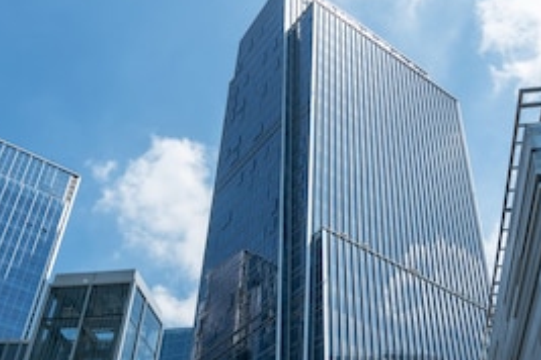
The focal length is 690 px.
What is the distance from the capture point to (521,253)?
118ft

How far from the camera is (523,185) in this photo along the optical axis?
35.7 meters

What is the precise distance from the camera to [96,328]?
2292 cm

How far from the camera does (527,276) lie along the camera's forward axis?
110 feet

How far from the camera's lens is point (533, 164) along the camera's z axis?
31.7 metres

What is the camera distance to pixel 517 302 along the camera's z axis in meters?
36.2

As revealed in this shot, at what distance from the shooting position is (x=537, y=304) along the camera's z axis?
1148 inches
